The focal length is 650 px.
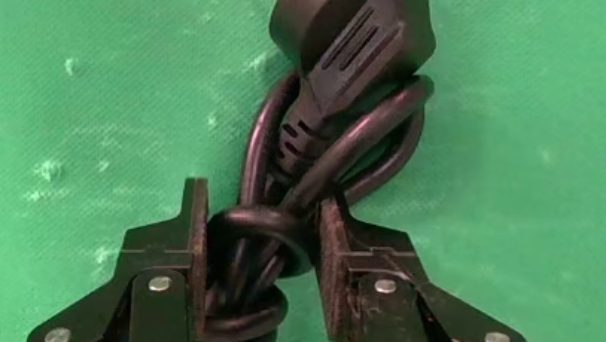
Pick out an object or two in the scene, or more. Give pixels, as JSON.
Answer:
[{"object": "power cord", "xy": [310, 133]}]

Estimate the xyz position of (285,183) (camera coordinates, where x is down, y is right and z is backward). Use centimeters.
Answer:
(0.3, -0.5, -17.3)

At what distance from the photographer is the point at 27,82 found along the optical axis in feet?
0.605

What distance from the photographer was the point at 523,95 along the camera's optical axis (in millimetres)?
199

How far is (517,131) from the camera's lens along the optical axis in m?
0.201

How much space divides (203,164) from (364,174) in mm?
51

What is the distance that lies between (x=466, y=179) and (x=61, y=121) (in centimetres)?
12.3

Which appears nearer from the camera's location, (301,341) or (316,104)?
(316,104)

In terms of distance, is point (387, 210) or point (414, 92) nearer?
point (414, 92)

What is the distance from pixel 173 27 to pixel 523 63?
102 mm

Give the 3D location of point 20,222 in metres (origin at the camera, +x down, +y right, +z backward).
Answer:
(0.016, -0.088, -0.191)

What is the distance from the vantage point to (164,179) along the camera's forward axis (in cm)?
19.3

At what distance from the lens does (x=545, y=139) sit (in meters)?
0.202

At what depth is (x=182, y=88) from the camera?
189mm

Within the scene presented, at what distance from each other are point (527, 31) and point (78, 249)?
148 millimetres

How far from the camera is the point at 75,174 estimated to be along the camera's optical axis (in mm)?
190

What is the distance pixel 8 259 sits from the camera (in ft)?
0.633
